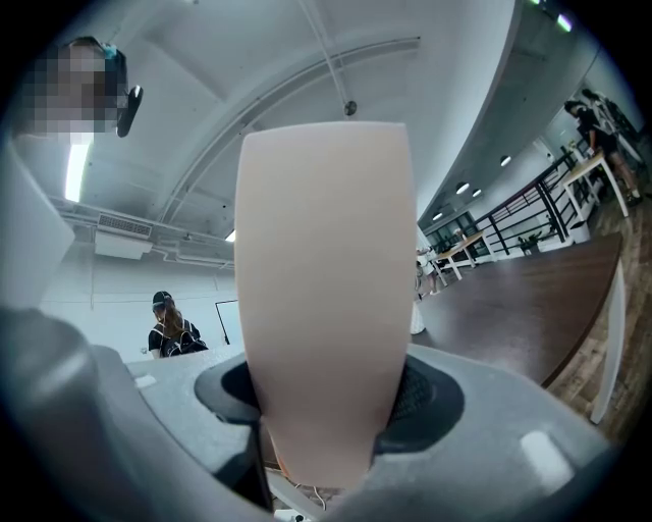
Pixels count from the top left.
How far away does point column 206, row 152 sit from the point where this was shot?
154 cm
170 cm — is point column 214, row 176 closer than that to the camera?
no
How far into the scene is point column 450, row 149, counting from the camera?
211 cm
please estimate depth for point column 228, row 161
213 cm
